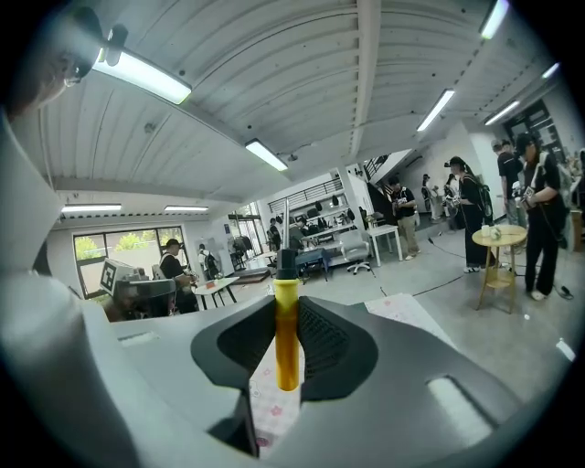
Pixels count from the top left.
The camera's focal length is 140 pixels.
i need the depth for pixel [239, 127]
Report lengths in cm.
164.8 cm
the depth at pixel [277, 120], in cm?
170.9 cm
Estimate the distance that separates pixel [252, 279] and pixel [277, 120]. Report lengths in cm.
431.3 cm
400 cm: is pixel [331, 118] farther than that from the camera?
no
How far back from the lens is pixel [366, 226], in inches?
137.1 in
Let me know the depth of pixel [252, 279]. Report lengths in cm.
437.6 cm
